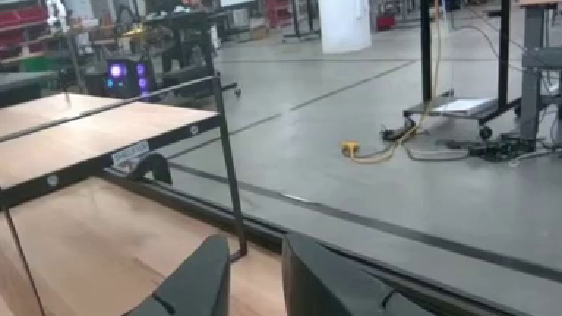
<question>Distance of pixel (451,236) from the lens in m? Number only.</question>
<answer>2.16</answer>
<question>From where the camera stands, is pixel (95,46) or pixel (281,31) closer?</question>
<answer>pixel (95,46)</answer>
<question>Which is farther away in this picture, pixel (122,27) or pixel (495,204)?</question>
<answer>pixel (122,27)</answer>
